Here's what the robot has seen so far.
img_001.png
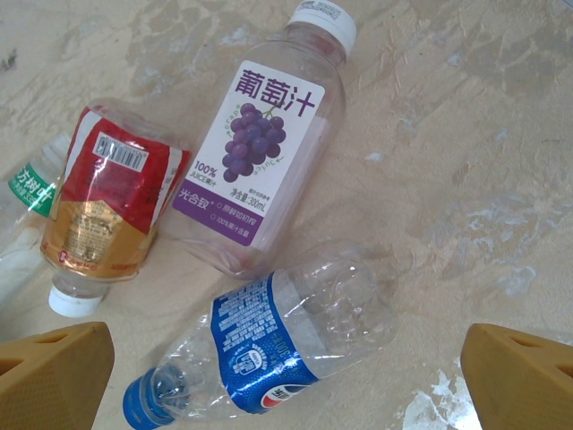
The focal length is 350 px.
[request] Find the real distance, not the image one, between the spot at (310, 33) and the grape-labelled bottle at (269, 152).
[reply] 7.0 cm
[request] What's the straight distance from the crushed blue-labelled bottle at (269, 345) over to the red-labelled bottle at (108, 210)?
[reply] 11.0 cm
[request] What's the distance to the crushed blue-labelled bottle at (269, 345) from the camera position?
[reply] 16.4 cm
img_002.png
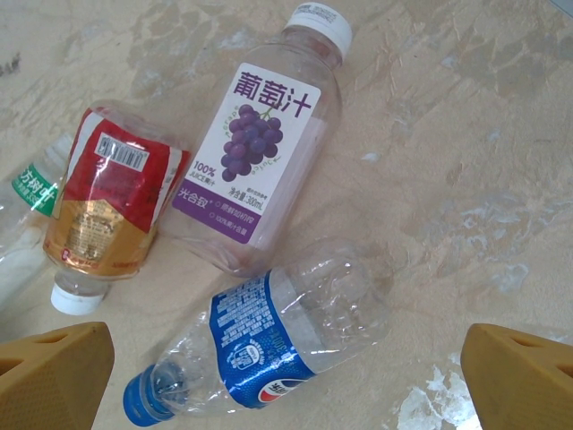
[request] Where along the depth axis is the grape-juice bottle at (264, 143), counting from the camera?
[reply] 19.3 cm
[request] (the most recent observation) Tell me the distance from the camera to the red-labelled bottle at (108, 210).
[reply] 19.3 cm
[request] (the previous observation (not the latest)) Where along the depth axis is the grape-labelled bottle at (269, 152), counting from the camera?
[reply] 18.7 cm
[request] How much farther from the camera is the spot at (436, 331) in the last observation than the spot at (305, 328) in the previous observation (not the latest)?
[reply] 3.1 cm
